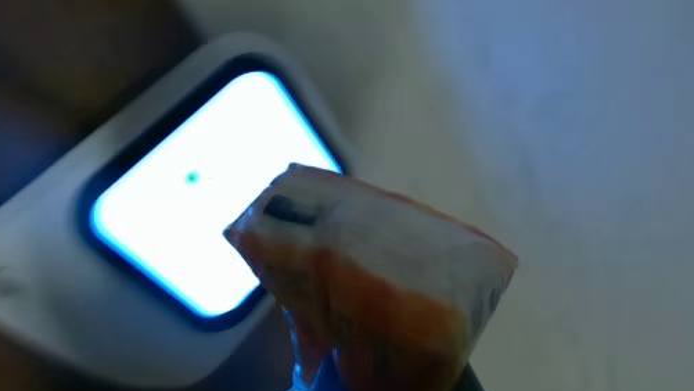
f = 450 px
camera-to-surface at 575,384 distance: 29.4 cm
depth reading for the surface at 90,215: 13.5 cm
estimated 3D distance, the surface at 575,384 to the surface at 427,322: 29.0 cm
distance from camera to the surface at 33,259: 13.1 cm
